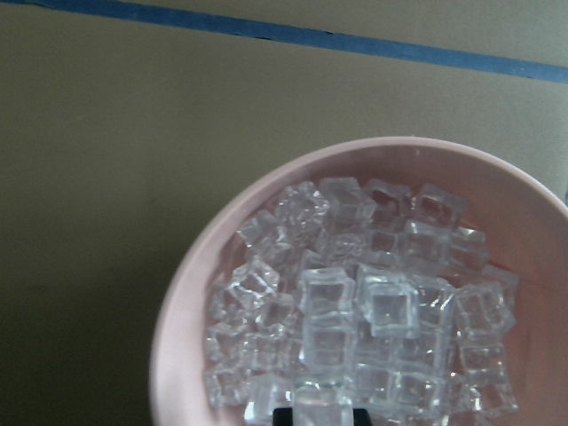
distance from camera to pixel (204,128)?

From the viewpoint of this photo, pixel (204,128) is 25.2 cm away.

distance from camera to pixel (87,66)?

From the viewpoint of this photo, pixel (87,66) is 24.5 cm away.

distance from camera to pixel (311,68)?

From the viewpoint of this photo, pixel (311,68) is 25.3 cm away.

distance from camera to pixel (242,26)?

From the viewpoint of this photo, pixel (242,26) is 24.9 cm away.

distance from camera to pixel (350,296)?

From the viewpoint of this photo, pixel (350,296) is 21.0 cm away.

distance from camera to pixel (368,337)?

From the viewpoint of this photo, pixel (368,337) is 21.1 cm away.

